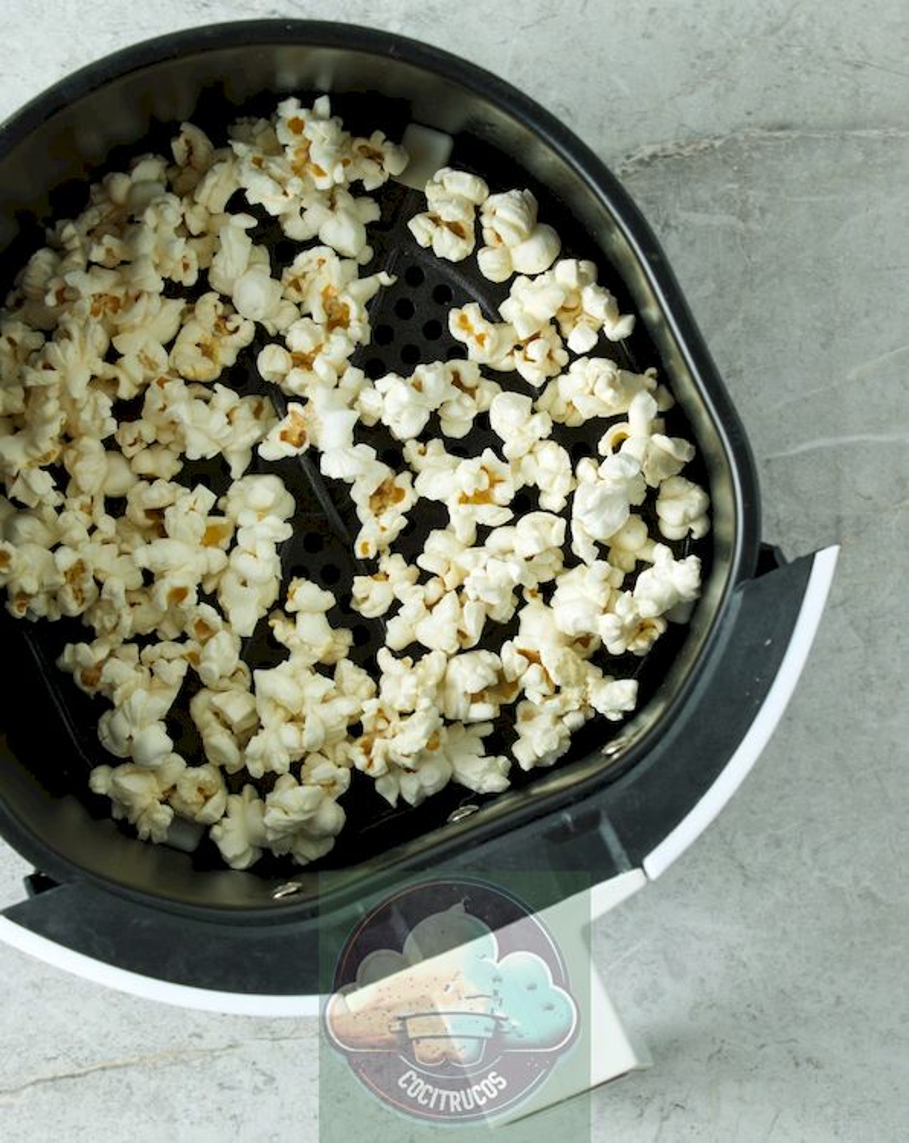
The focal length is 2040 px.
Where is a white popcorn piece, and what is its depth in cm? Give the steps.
Pixel: (595, 390)
Edges: (537, 401), (655, 380)
Apparent size = √((655 − 537)² + (401 − 380)²) = 120 px
Actual size ≈ 3.2 cm
Distance = focal length × actual size / apparent size = 2040 × 3.2 / 120 = 54.4 cm
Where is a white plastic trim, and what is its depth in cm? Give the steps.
Pixel: (761, 720)
Edges: (658, 875), (838, 546)
Apparent size = √((838 − 658)² + (875 − 546)²) = 375 px
Actual size ≈ 9.1 cm
Distance = focal length × actual size / apparent size = 2040 × 9.1 / 375 = 49.5 cm
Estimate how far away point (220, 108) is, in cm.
54.7
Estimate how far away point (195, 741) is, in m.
0.562
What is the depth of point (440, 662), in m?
0.554
